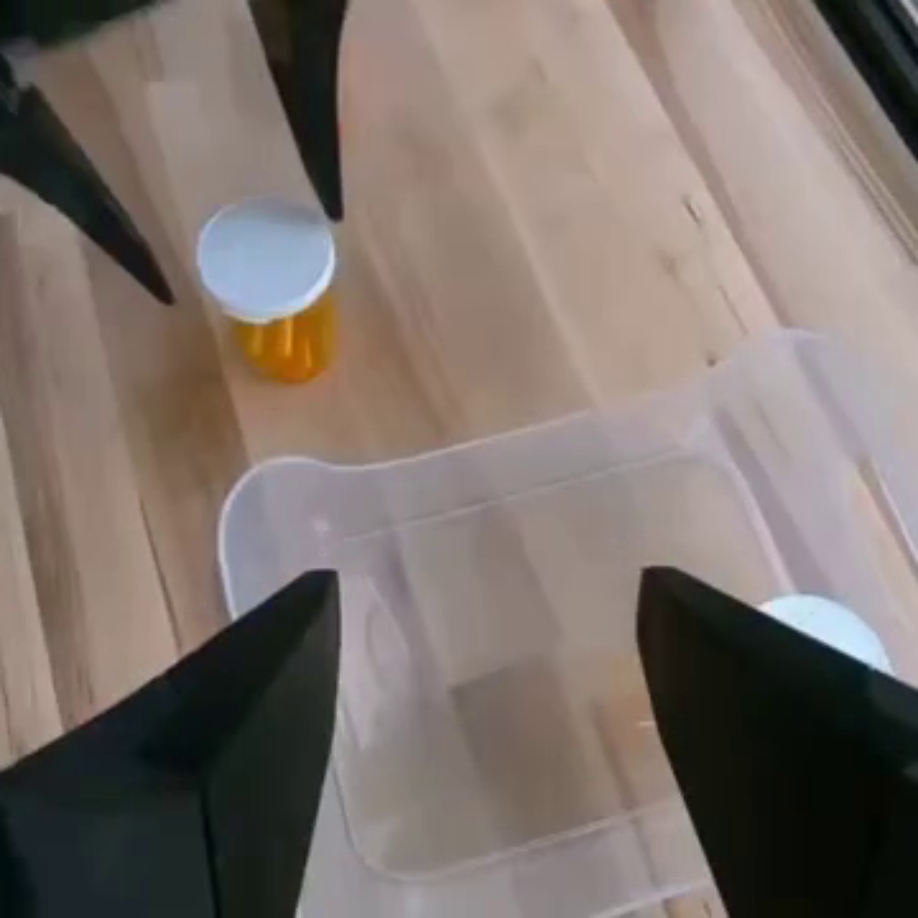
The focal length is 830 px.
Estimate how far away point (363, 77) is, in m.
0.380
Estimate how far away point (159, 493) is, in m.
0.314
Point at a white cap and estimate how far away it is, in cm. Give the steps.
Location: (266, 246)
Edges: (200, 277), (332, 240)
Span in pixels = √((332 - 200)² + (277 - 240)²) = 137 px
Actual span ≈ 4.5 cm
Distance from the camera = focal length × actual span / span in pixels = 830 × 4.5 / 137 = 27.3 cm
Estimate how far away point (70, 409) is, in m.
0.324
